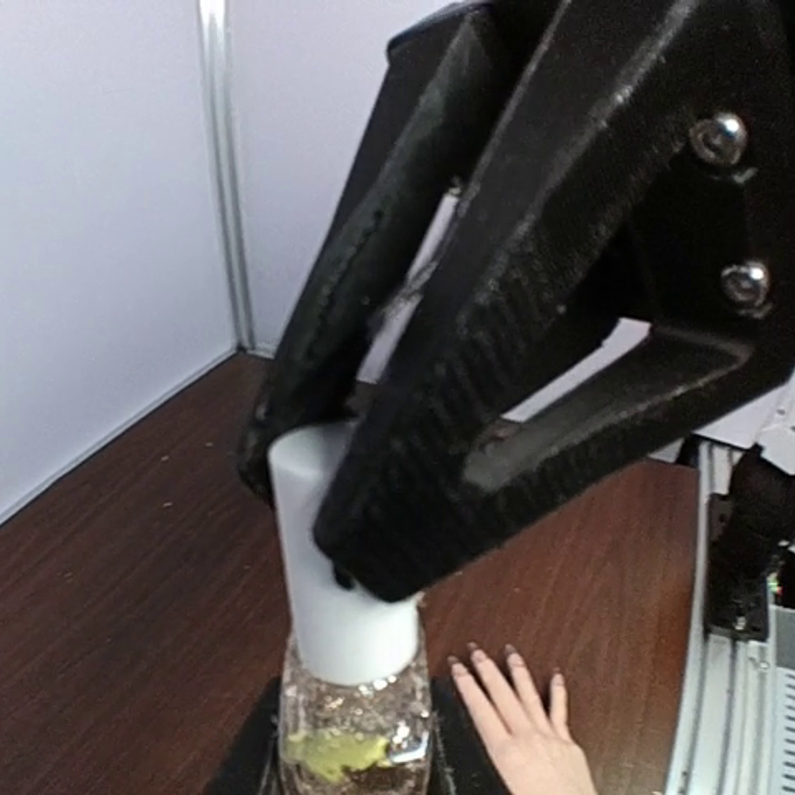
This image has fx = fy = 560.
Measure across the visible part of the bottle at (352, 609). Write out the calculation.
Actual size ≈ 1.6 cm
Edges: (293, 611), (417, 607)
Size in pixels = √((417 − 293)² + (611 − 607)²) = 124 px
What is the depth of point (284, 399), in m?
0.066
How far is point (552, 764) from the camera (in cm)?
30.8
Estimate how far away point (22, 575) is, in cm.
49.5
